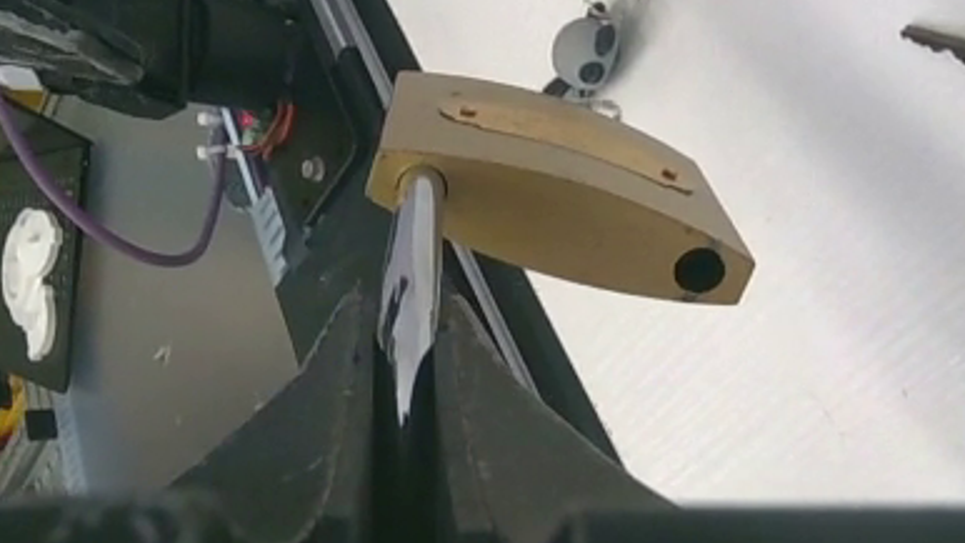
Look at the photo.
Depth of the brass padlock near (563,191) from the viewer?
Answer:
About 0.16 m.
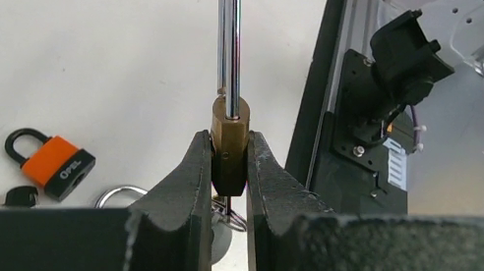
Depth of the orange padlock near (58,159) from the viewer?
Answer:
About 0.33 m.
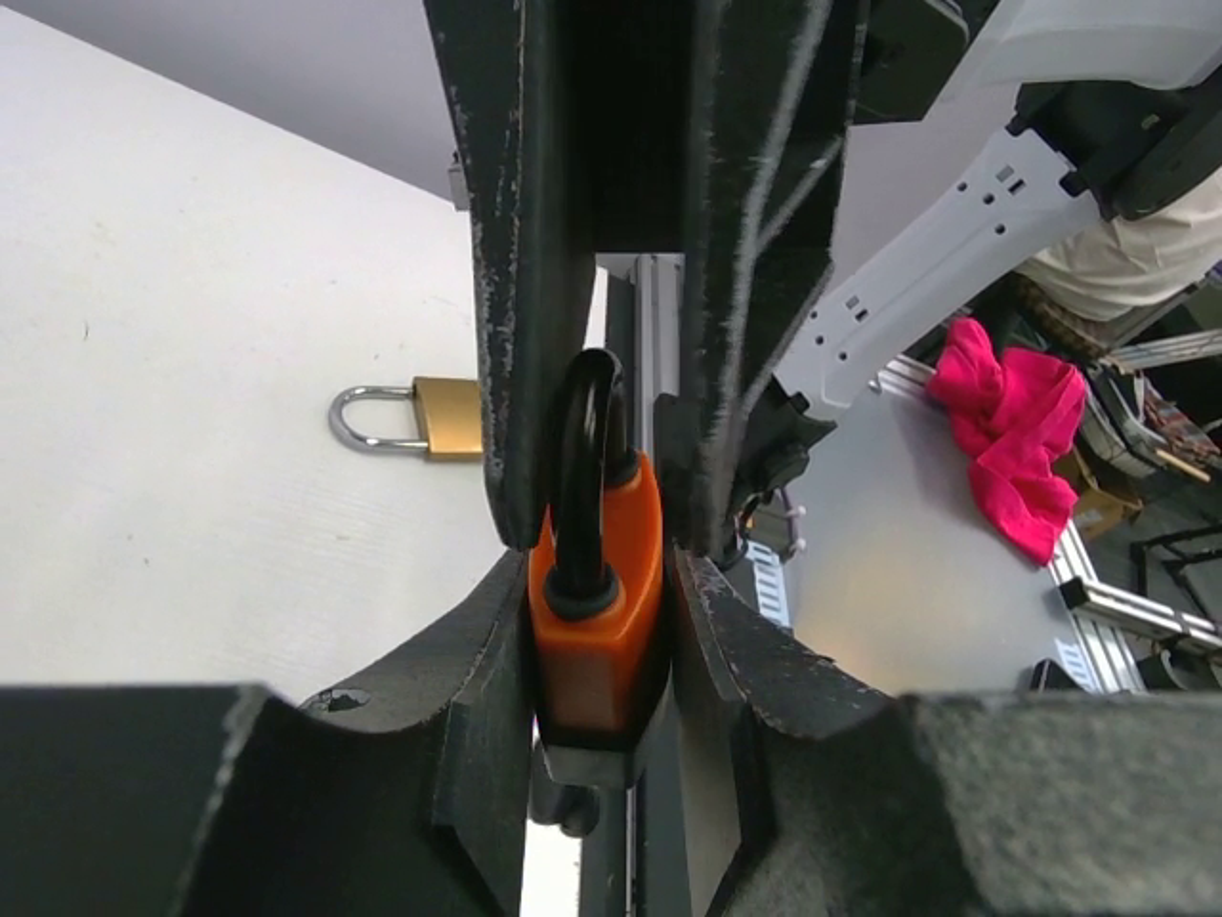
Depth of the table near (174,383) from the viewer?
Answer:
About 0.46 m.
